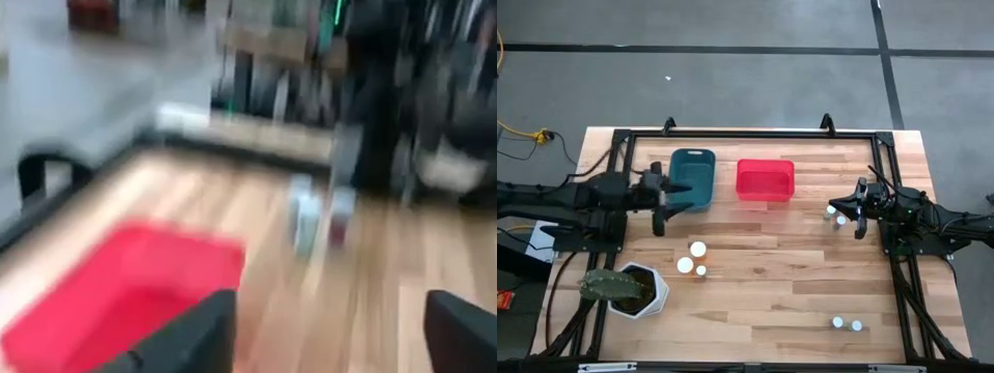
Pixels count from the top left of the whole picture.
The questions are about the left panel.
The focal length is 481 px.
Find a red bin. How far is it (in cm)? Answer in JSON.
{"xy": [117, 305], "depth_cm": 46.8}
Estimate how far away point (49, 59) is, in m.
4.078
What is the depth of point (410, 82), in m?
0.554
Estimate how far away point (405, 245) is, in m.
0.631
